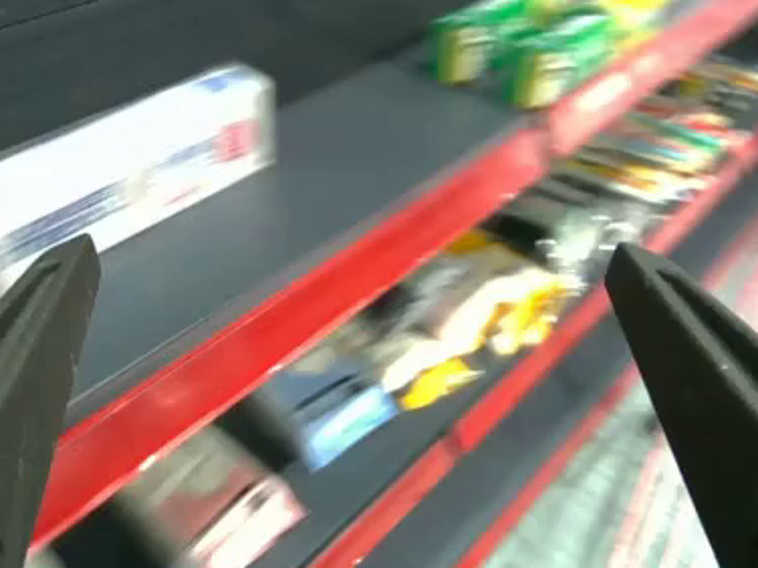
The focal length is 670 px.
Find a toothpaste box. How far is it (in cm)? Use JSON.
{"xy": [95, 180], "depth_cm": 35.8}
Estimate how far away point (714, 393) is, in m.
0.101
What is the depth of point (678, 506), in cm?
123.5
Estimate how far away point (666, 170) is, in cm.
113.1
